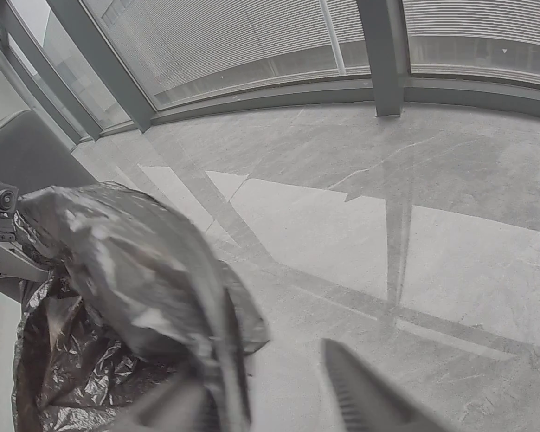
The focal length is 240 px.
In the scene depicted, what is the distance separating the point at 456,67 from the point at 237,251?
702 mm

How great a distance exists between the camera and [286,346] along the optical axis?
1.061 ft

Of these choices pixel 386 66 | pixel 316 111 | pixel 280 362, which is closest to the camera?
pixel 280 362

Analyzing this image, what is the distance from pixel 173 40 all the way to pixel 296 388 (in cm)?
127.4

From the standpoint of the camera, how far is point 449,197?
35.6 centimetres

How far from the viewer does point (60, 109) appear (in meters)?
2.104

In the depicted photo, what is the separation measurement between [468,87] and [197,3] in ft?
3.020

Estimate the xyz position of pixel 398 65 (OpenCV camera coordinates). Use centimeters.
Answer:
(30.0, -35.3, 46.6)

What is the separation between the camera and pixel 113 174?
1190 millimetres

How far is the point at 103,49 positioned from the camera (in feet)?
3.475

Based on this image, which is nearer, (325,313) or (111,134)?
(325,313)

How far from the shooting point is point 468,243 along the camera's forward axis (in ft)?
0.980

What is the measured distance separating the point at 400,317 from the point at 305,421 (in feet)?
0.608

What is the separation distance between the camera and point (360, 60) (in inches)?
24.11

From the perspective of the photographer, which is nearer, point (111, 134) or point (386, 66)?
point (386, 66)

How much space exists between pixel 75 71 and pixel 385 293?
261.5cm

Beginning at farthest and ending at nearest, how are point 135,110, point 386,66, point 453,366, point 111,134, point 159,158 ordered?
1. point 111,134
2. point 135,110
3. point 159,158
4. point 386,66
5. point 453,366

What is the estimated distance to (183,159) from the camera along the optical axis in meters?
0.880

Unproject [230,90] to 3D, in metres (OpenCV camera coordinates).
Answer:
(-0.176, -0.555, 0.991)

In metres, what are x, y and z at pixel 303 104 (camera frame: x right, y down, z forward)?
(0.114, -0.381, 0.778)

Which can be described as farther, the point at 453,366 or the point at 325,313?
the point at 325,313

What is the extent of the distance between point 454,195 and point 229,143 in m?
0.679

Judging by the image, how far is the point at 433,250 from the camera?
0.318m
